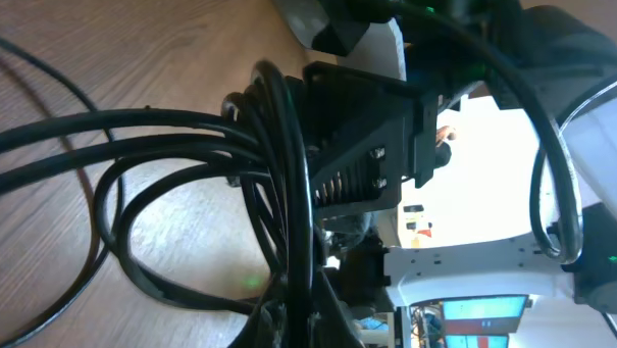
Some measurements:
Question: So how far away from us is point column 66, row 102 in this picture?
Answer: The depth of point column 66, row 102 is 23.8 centimetres.

Question: Depth estimate for point column 47, row 49, please.
Answer: The depth of point column 47, row 49 is 23.0 centimetres.

Question: Given point column 54, row 332 and point column 285, row 128, return the one farther from the camera.
Answer: From the camera's viewpoint, the farther of point column 54, row 332 and point column 285, row 128 is point column 54, row 332.

